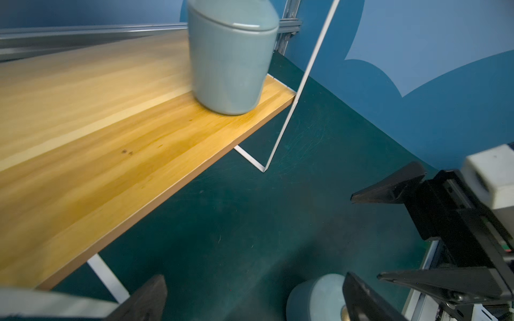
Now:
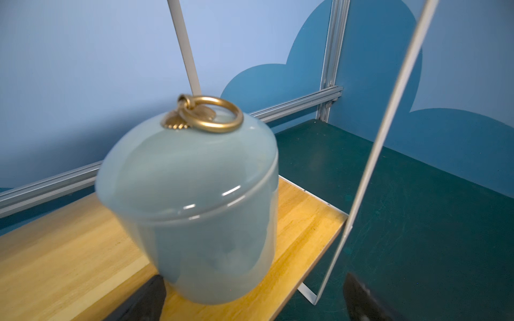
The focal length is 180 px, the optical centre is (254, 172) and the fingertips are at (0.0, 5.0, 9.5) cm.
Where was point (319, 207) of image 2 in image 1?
[281, 87]
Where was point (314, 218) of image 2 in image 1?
[278, 91]
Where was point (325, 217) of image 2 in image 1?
[284, 92]
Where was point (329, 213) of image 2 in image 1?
[287, 91]
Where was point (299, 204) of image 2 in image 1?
[271, 83]
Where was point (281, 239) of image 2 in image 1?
[261, 95]
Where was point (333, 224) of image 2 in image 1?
[288, 95]
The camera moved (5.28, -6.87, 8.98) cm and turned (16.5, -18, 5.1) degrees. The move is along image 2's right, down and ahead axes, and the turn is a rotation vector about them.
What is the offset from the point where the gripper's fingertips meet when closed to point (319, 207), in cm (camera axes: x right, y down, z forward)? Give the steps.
In image 1: (281, 87)
Lens distortion: small, but non-square pixels can throw off triangulation
Depth by eye ≈ 14.6 cm
Right of the camera = (x - centre x) × depth / focal length = (319 - 254) × 14.6 / 180 = 5.3 cm
Down from the camera = (y - centre y) × depth / focal length = (207 - 172) × 14.6 / 180 = 2.8 cm
Offset = (right, down, depth) - fingertips = (5.3, 2.8, 14.6) - (0.0, 5.0, 9.5) = (5.3, -2.2, 5.1) cm
Is that point where the fingertips would close? no
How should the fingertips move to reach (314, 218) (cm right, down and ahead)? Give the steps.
In image 1: (278, 91)
Lens distortion: small, but non-square pixels can throw off triangulation
Depth by eye ≈ 13.9 cm
Right of the camera ≈ 4.6 cm
Down from the camera ≈ 3.4 cm
Offset = (right, down, depth) - fingertips = (4.6, 3.4, 13.9) - (0.0, 5.0, 9.5) = (4.6, -1.6, 4.4) cm
Is that point where the fingertips would close? no
